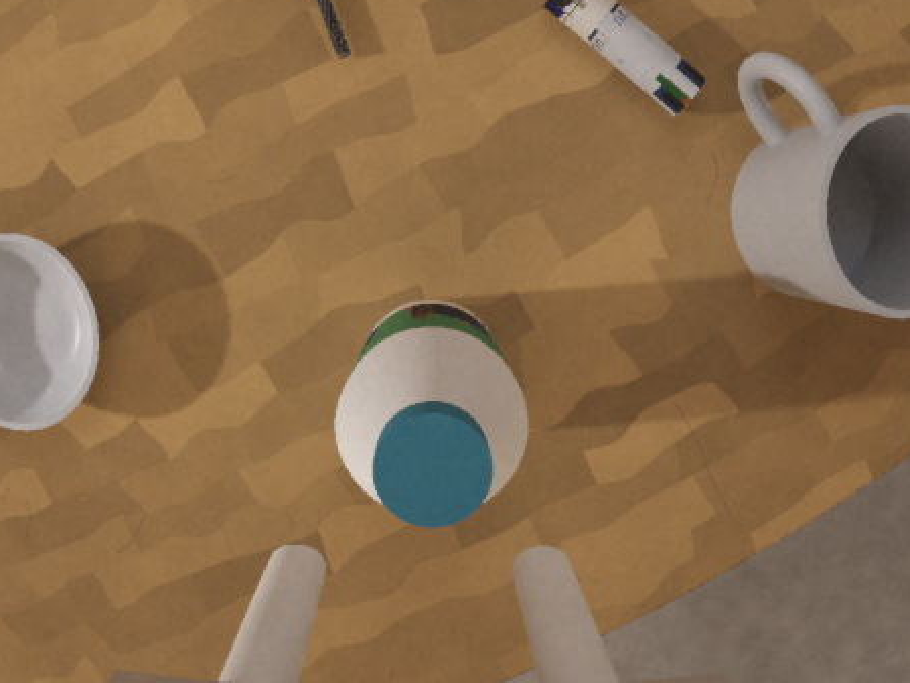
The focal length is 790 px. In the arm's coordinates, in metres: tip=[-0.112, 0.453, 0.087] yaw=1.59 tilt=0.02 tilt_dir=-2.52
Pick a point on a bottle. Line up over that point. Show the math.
Bottle: at (430, 428)
Where the gripper would land: (421, 483)
Gap right in the image ≈ 0.002 m
Gap up in the image ≈ 0.015 m
Image right, in the arm's axes = (cos(yaw), sin(yaw)) = (cos(1.59), sin(1.59)) = (-0.019, 1.000)
Image up, in the arm's axes = (-sin(yaw), cos(yaw)) = (-1.000, -0.019)
Move = gap right · image right + gap up · image up = 0.002 · (-0.019, 1.000) + 0.015 · (-1.000, -0.019) = (-0.015, 0.002) m
Target = tip + move = (-0.112, 0.453) + (-0.015, 0.002) = (-0.127, 0.455) m
Length of the move = √((-0.015)² + 0.002²) = 0.015 m
Already lined up (within 0.02 m)? 0.015 < 0.02, so yes
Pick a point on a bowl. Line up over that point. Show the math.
Bowl: at (17, 331)
Where the gripper would land: (421, 483)
Gap right in the image ≈ -0.182 m
Gap up in the image ≈ 0.015 m
Image right, in the arm's axes = (cos(yaw), sin(yaw)) = (cos(1.59), sin(1.59)) = (-0.019, 1.000)
Image up, in the arm's axes = (-sin(yaw), cos(yaw)) = (-1.000, -0.019)
Move = gap right · image right + gap up · image up = -0.182 · (-0.019, 1.000) + 0.015 · (-1.000, -0.019) = (-0.012, -0.182) m
Target = tip + move = (-0.112, 0.453) + (-0.012, -0.182) = (-0.124, 0.271) m
Length of the move = √((-0.012)² + (-0.182)²) = 0.182 m
Already lined up (within 0.02 m)? 0.182 ≥ 0.02, so no
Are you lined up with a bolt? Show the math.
Bolt: at (325, 5)
Where the gripper would land: (421, 483)
Gap right in the image ≈ -0.041 m
Gap up in the image ≈ 0.152 m
Image right, in the arm's axes = (cos(yaw), sin(yaw)) = (cos(1.59), sin(1.59)) = (-0.019, 1.000)
Image up, in the arm's axes = (-sin(yaw), cos(yaw)) = (-1.000, -0.019)
Move = gap right · image right + gap up · image up = -0.041 · (-0.019, 1.000) + 0.152 · (-1.000, -0.019) = (-0.151, -0.044) m
Target = tip + move = (-0.112, 0.453) + (-0.151, -0.044) = (-0.263, 0.409) m
Length of the move = √((-0.151)² + (-0.044)²) = 0.157 m
Lined up (within 0.02 m)? 0.157 ≥ 0.02, so no
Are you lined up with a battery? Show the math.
Battery: at (625, 41)
Where the gripper would land: (421, 483)
Gap right in the image ≈ 0.079 m
Gap up in the image ≈ 0.136 m
Image right, in the arm's axes = (cos(yaw), sin(yaw)) = (cos(1.59), sin(1.59)) = (-0.019, 1.000)
Image up, in the arm's axes = (-sin(yaw), cos(yaw)) = (-1.000, -0.019)
Move = gap right · image right + gap up · image up = 0.079 · (-0.019, 1.000) + 0.136 · (-1.000, -0.019) = (-0.138, 0.076) m
Target = tip + move = (-0.112, 0.453) + (-0.138, 0.076) = (-0.250, 0.529) m
Length of the move = √((-0.138)² + 0.076²) = 0.158 m
Lined up (within 0.02 m)? 0.158 ≥ 0.02, so no
